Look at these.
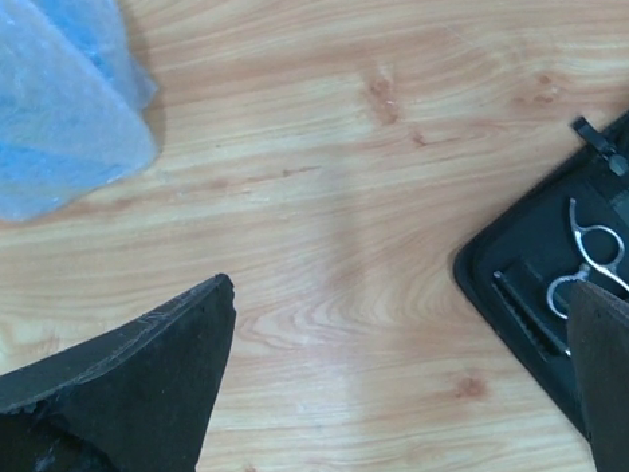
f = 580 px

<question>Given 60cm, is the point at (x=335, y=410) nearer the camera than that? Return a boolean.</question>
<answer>True</answer>
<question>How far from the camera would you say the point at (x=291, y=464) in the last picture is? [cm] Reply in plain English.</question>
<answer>From the lens, the point at (x=291, y=464) in the last picture is about 33.0cm away.</answer>
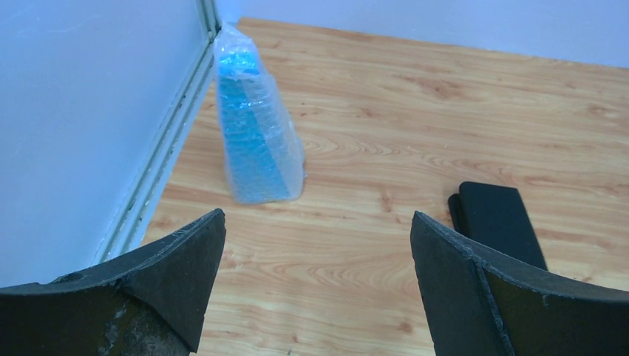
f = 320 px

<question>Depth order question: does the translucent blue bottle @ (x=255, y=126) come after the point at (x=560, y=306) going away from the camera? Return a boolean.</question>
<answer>True</answer>
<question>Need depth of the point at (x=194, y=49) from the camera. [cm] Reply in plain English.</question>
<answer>The range from the camera to the point at (x=194, y=49) is 65.2cm.</answer>
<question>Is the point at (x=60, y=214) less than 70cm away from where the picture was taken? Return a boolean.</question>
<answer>True</answer>
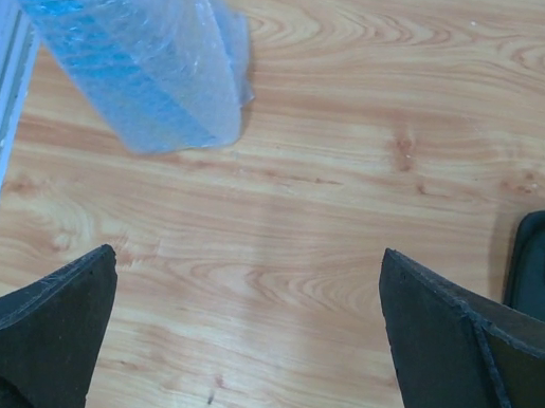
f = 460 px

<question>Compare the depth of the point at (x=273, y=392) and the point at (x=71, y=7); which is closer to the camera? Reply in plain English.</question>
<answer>In the depth comparison of the point at (x=273, y=392) and the point at (x=71, y=7), the closer one is the point at (x=71, y=7).</answer>
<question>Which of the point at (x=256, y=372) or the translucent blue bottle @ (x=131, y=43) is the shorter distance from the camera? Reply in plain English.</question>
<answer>Of the two, the point at (x=256, y=372) and the translucent blue bottle @ (x=131, y=43), the one nearest the camera is the translucent blue bottle @ (x=131, y=43).</answer>
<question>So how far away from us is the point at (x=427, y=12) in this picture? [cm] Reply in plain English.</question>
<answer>The camera sees the point at (x=427, y=12) at a depth of 36.9cm.</answer>
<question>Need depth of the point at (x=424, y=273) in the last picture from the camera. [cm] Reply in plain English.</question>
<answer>Relative to the camera, the point at (x=424, y=273) in the last picture sits at a depth of 12.2cm.</answer>
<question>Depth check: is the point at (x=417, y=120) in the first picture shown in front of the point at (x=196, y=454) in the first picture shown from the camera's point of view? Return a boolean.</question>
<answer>False</answer>
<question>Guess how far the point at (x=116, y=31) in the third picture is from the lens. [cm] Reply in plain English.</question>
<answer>The distance from the camera to the point at (x=116, y=31) in the third picture is 22.9cm.</answer>
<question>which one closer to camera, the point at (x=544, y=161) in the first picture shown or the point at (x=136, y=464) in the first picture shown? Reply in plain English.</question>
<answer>When the point at (x=544, y=161) in the first picture shown and the point at (x=136, y=464) in the first picture shown are compared by distance to the camera, the closer is the point at (x=136, y=464) in the first picture shown.</answer>
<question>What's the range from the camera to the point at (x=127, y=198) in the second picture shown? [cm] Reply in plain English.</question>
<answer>The camera's distance to the point at (x=127, y=198) in the second picture shown comes out to 47.1cm.</answer>
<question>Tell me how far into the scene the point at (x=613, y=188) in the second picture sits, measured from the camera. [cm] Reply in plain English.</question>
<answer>The estimated depth of the point at (x=613, y=188) in the second picture from the camera is 51.2cm.</answer>
